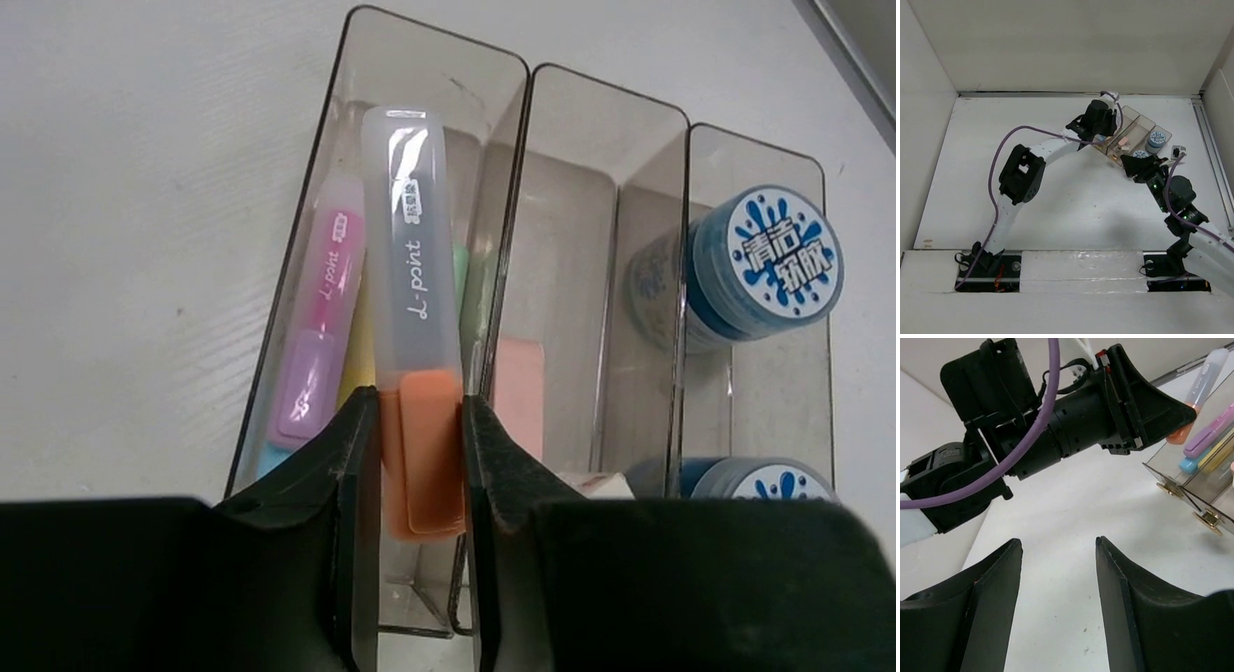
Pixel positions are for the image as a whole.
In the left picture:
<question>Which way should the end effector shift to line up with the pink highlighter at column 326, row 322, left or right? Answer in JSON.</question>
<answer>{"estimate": "left"}</answer>
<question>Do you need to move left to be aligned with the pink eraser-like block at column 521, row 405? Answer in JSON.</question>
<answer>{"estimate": false}</answer>
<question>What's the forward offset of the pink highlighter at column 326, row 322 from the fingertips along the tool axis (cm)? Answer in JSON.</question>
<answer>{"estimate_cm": 6.0}</answer>
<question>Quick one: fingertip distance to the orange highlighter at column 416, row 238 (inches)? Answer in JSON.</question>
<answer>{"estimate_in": 1.7}</answer>
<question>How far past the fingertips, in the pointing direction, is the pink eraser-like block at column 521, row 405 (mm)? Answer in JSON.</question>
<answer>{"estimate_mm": 38}</answer>
